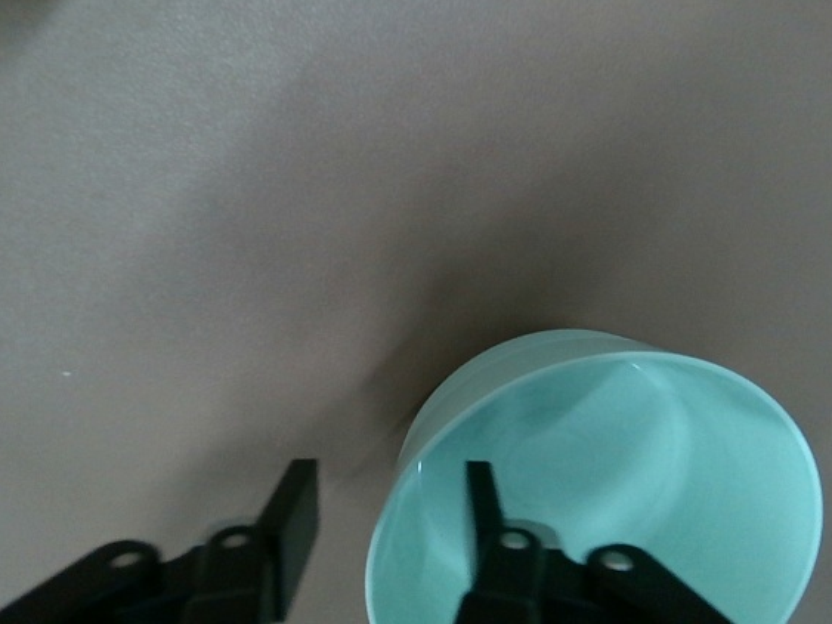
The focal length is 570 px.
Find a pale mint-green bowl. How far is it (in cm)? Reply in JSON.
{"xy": [618, 439], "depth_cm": 18.5}
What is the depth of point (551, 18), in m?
0.142
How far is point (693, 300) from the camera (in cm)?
17.0
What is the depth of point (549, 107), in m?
0.149
